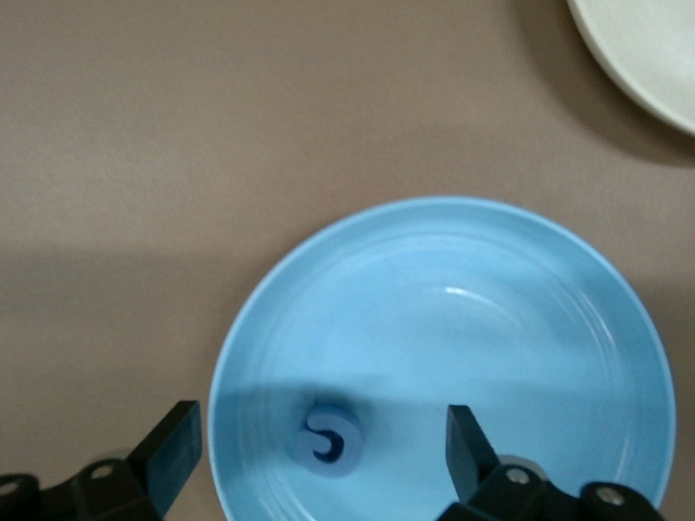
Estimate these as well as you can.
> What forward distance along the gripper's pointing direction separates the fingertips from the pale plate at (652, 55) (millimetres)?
37 mm
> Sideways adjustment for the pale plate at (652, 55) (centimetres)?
Right 14.5 cm
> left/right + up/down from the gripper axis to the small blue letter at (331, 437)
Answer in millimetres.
Right 1 mm; down 20 mm
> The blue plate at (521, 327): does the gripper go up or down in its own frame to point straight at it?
Up
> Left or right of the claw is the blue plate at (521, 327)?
Right
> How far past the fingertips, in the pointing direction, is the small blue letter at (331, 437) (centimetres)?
2.8 cm
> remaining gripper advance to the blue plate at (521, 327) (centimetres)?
3.2 cm
